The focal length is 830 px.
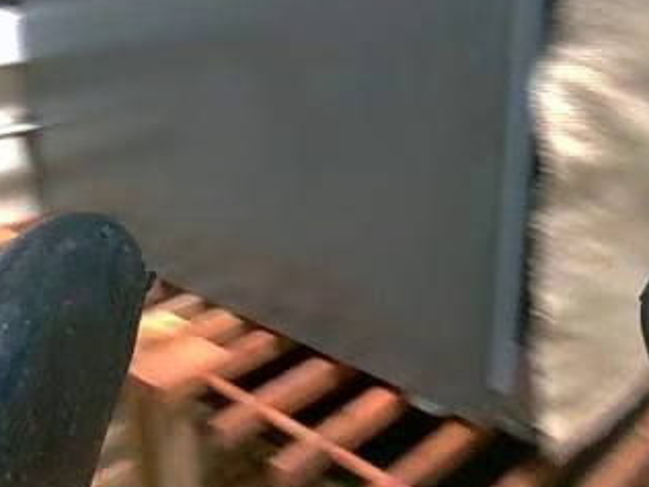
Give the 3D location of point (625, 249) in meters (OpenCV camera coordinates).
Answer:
(0.151, 0.003, 0.419)

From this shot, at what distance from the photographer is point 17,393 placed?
0.07 metres

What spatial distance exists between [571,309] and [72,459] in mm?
360

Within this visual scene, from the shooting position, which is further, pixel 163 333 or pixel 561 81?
pixel 163 333

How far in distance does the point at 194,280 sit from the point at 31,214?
0.502ft

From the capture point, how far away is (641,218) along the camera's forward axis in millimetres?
420

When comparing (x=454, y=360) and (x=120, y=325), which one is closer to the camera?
(x=120, y=325)

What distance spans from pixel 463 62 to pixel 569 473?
0.23m

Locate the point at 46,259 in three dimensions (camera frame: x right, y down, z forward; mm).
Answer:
(-27, 2, 82)

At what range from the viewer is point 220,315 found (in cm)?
59.2

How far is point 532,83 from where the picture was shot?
1.222ft

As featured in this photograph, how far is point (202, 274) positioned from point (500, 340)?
0.26m

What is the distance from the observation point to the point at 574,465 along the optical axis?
45.4 centimetres

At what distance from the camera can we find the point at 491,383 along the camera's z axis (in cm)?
44.0

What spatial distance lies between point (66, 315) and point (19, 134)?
2.013 feet

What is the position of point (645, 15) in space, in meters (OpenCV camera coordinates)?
(0.147, -0.104, 0.376)

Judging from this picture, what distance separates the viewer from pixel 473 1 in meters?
0.38

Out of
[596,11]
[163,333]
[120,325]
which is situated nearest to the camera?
[120,325]

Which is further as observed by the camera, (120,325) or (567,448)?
(567,448)

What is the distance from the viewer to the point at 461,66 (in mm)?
396

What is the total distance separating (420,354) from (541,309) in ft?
0.29

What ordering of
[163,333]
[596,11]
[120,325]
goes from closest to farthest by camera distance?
[120,325] < [596,11] < [163,333]

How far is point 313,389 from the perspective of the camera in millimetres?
516
